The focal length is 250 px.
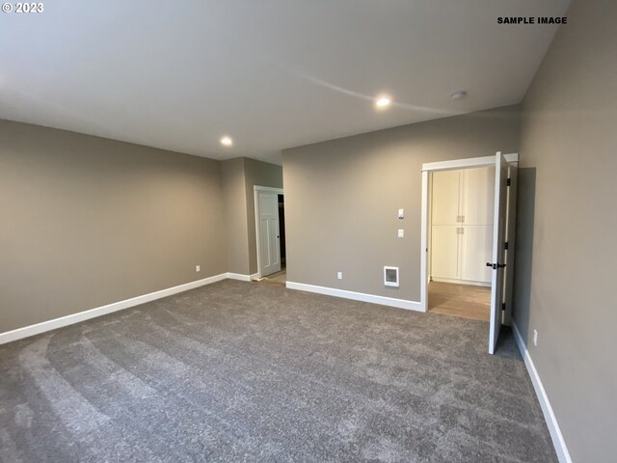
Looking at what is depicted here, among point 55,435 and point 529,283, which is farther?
point 529,283

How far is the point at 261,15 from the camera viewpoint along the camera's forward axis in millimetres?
1560

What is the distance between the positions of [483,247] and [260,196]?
4.66m

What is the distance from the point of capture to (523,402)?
1.91 metres

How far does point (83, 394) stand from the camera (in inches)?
83.9

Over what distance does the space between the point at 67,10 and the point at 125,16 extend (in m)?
0.30

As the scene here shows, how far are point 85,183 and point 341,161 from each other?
12.7 ft

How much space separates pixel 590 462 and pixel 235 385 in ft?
7.29

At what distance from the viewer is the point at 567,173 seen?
1591 millimetres

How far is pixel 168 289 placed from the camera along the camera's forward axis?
471 centimetres

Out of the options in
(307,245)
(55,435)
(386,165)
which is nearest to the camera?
(55,435)

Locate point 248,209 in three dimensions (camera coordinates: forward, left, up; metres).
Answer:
(5.48, 1.30, 0.47)

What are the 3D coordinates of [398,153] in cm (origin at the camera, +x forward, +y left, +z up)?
(371, -132, 114)

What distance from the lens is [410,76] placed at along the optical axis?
7.59 feet

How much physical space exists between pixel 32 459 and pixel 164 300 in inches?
119

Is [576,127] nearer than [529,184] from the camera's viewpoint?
Yes

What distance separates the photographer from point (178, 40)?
1.76 m

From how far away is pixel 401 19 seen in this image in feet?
5.32

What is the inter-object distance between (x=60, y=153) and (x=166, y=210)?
1.60 metres

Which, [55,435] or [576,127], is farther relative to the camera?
[55,435]

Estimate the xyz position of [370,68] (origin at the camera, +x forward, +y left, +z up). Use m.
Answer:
(2.18, -0.53, 1.40)

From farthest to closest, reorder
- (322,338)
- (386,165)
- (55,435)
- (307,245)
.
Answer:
(307,245) > (386,165) > (322,338) > (55,435)

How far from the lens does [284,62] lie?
6.73ft
